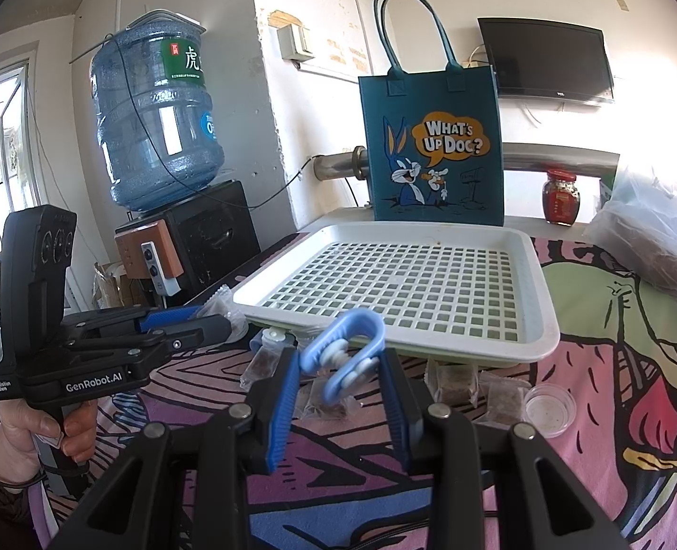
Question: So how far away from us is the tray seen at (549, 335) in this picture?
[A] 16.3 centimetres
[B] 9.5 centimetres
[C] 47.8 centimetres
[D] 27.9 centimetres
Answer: [A]

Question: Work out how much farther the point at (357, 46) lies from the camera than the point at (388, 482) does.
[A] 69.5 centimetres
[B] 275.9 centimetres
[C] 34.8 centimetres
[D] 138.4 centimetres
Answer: [A]

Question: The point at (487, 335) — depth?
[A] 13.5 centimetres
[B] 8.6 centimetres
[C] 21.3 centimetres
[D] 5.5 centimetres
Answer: [C]

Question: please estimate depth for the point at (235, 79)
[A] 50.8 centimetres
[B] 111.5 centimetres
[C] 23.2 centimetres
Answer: [A]

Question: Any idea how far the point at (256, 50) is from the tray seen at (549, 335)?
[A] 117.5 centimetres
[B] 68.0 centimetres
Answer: [B]

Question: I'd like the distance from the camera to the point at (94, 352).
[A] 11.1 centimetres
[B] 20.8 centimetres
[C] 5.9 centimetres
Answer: [A]

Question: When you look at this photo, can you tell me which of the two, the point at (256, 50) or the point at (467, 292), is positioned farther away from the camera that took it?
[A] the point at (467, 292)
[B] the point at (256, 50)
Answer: [B]

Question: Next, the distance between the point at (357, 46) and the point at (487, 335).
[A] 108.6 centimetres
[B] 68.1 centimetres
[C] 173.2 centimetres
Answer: [A]

